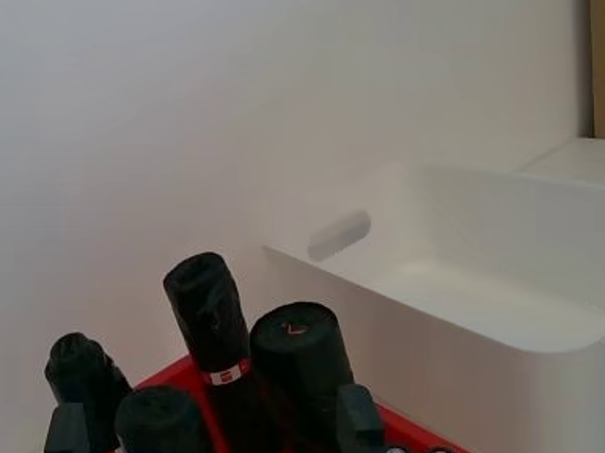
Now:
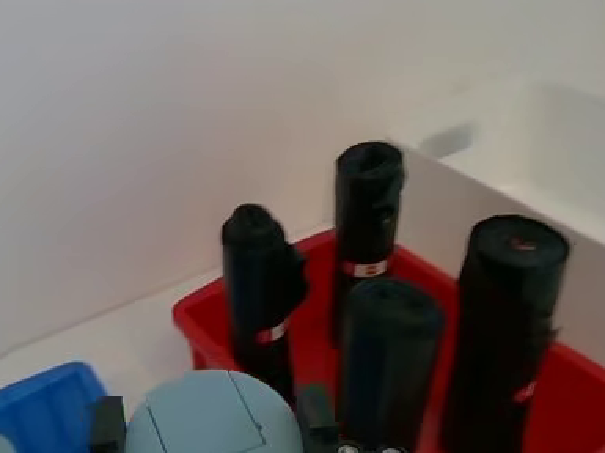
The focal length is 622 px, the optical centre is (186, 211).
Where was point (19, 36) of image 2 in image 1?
out of view
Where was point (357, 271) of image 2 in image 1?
[214, 380]
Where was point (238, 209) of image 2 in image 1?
[60, 341]
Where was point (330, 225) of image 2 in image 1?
hidden
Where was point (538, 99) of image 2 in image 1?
[417, 179]
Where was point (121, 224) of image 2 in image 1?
[20, 370]
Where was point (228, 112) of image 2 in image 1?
[105, 248]
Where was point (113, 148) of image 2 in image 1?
out of view
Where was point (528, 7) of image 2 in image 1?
[398, 97]
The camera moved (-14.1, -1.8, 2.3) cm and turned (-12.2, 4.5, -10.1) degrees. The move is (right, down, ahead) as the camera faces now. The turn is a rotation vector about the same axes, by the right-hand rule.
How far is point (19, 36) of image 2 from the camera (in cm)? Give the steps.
Match in image 1: out of view, so can't triangulate
Depth by eye ≈ 39.4 cm
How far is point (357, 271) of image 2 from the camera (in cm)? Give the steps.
Match in image 1: (214, 380)
Lens distortion: small
Without the rotation = (214, 380) rotated by (12.2, -4.5, 10.1) degrees = (147, 242)
Disparity in x = 147 - 357 = -210 px
Pixels from centre = 147 - 186 = -39 px
Depth = (focal length * move right - pixels from centre * move ahead) / disparity = (622 * (-14.1) - (-39) * 2.3) / (-210) = (-8770.2 - (-89.7)) / (-210) = -8680.5 / (-210) = 41.3 cm
